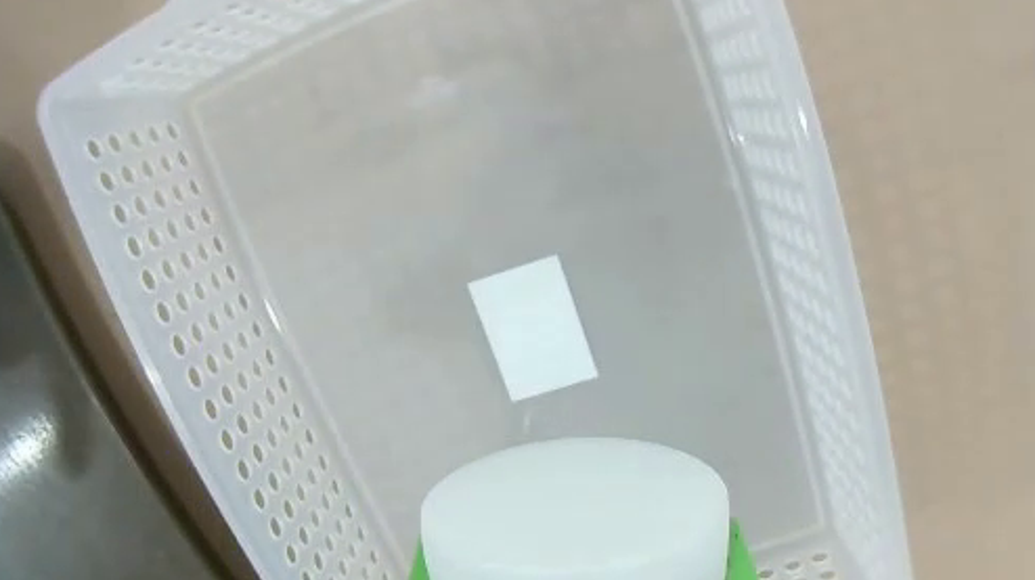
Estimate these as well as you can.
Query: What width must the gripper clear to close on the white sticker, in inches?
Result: Approx. 1.4 inches
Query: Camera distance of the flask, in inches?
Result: Approx. 4.7 inches
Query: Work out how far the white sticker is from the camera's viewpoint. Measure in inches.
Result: Approx. 11.1 inches
